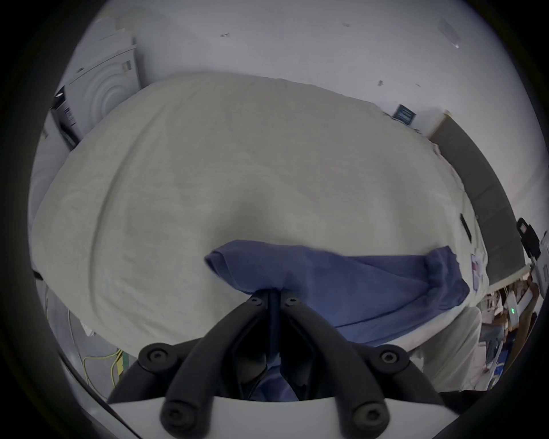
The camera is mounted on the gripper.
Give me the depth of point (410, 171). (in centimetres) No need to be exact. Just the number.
42
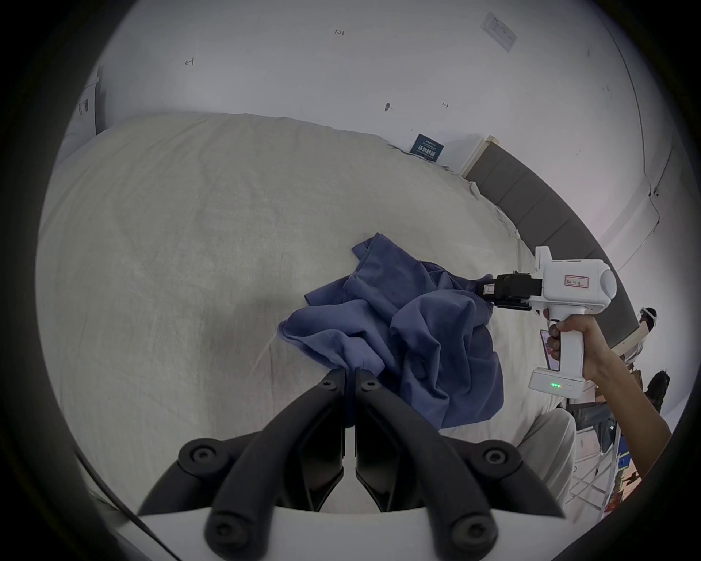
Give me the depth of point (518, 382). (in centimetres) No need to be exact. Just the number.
29
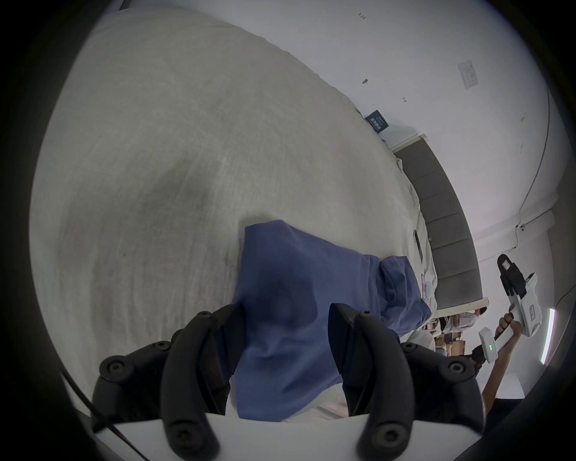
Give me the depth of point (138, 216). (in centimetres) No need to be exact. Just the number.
8
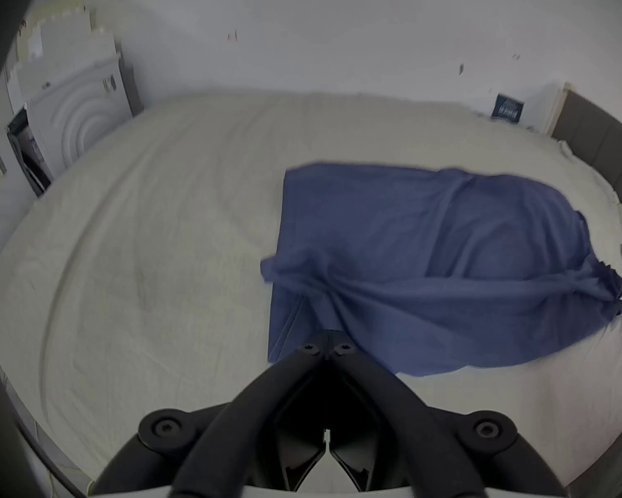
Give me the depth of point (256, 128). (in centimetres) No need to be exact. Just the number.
50
